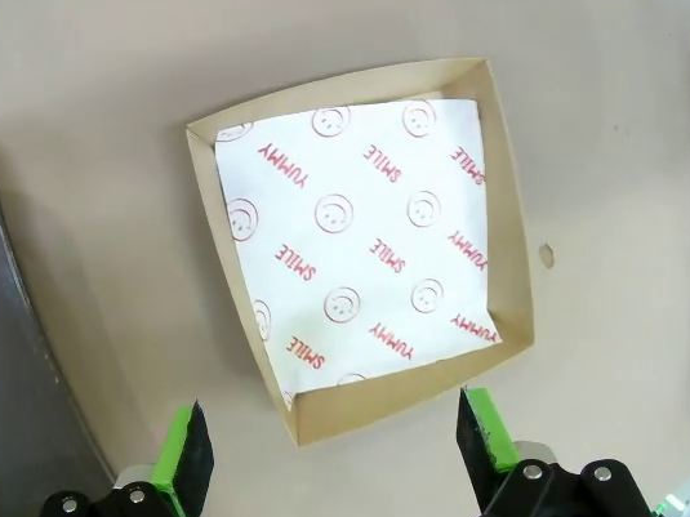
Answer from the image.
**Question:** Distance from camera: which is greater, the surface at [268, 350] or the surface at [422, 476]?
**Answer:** surface at [422, 476]

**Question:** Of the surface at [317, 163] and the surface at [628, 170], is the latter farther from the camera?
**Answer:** Yes.

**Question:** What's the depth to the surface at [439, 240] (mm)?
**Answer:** 227

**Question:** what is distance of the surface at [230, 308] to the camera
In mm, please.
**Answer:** 206

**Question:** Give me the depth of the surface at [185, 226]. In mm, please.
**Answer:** 194

